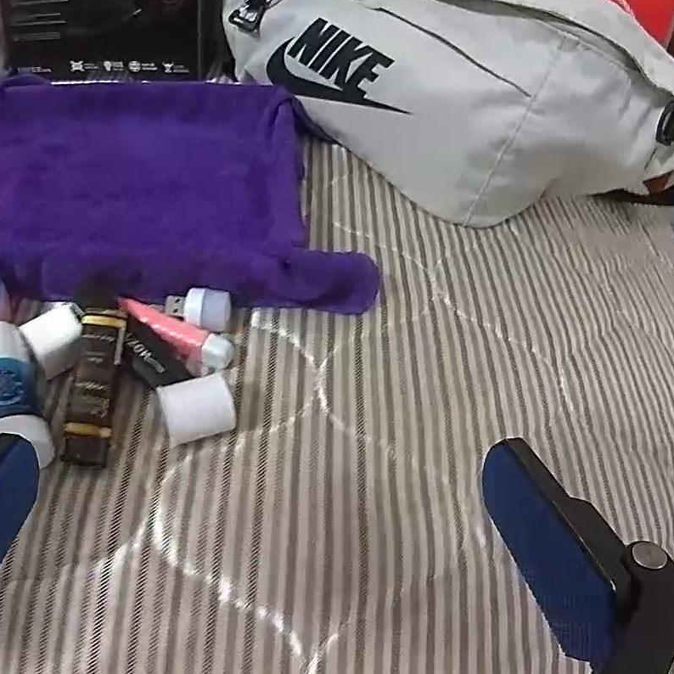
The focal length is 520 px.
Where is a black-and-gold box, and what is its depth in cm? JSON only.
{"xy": [92, 392], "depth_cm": 24.2}
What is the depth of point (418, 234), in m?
0.36
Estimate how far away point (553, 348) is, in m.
0.29
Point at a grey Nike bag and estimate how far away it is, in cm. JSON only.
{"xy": [455, 53], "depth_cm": 29.8}
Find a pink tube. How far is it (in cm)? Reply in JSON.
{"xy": [175, 337], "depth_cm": 27.6}
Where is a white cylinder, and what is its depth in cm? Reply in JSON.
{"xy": [198, 409], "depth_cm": 23.3}
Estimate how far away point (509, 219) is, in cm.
37.8
